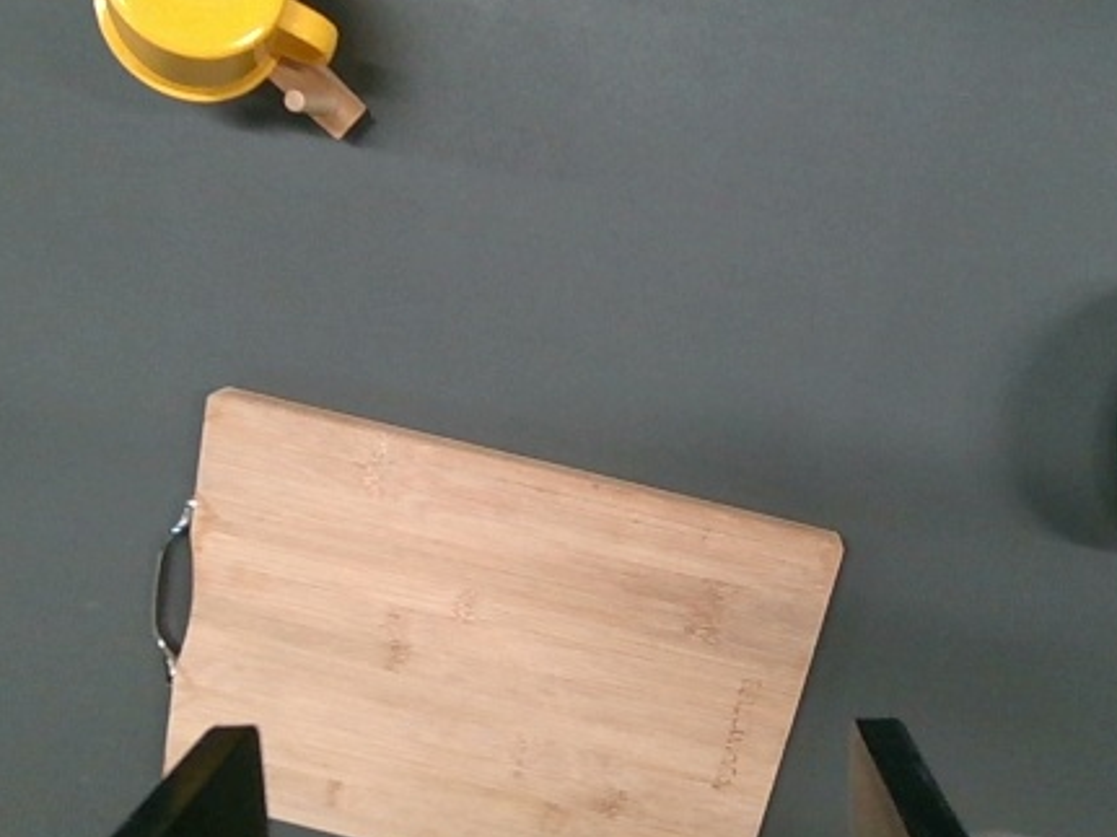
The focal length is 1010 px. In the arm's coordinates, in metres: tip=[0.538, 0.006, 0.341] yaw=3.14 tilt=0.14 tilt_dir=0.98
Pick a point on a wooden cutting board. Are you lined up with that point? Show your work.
Wooden cutting board: pixel (509, 667)
Spot straight below the gripper: (658, 389)
Gap right in the picture ~ -0.080 m
Gap up in the picture ~ -0.148 m
Picture right, in the arm's axes = (cos(yaw), sin(yaw)) = (cos(3.14), sin(3.14)) = (-1.000, 0.002)
Picture up, in the arm's axes = (-sin(yaw), cos(yaw)) = (-0.002, -1.000)
Move = gap right * picture right + gap up * picture up = -0.080 * (-1.000, 0.002) + (-0.148) * (-0.002, -1.000) = (0.080, 0.148) m
Goal = tip + move = (0.538, 0.006) + (0.080, 0.148) = (0.618, 0.154) m
Length of the move = sqrt(0.080**2 + 0.148**2) = 0.168 m
Lined up (within 0.02 m)? 0.168 >= 0.02, so no
